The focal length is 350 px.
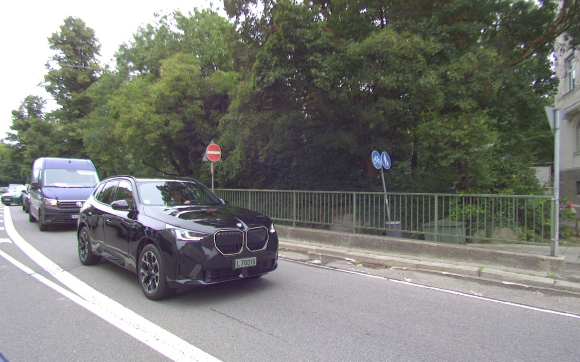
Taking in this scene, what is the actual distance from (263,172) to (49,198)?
1018 cm

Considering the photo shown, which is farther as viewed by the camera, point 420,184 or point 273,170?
point 273,170

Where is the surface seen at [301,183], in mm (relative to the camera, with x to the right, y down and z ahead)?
(583, 120, 17392)

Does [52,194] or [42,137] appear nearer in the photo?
[52,194]

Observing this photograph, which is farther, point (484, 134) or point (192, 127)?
point (192, 127)

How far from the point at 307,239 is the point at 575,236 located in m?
9.46

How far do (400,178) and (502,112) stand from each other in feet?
14.2

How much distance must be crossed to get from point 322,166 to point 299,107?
5.00 metres

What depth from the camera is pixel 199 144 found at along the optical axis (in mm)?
21786

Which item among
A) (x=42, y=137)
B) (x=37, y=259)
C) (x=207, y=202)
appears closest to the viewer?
(x=207, y=202)

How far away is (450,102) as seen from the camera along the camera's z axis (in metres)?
13.5

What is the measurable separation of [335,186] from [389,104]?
15.7 ft

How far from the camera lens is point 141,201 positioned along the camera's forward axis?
525 cm

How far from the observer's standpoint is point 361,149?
14.2m

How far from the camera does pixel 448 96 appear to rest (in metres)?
11.6

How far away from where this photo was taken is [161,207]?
6.41 meters

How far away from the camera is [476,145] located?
11757 millimetres

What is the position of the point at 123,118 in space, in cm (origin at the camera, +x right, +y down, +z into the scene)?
(-972, -355, 1997)

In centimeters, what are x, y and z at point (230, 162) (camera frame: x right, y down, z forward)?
(-349, -102, 2034)

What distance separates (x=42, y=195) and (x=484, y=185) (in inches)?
592

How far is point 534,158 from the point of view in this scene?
13959mm

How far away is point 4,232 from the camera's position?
11033mm

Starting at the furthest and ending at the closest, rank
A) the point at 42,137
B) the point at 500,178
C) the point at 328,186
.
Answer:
1. the point at 42,137
2. the point at 328,186
3. the point at 500,178
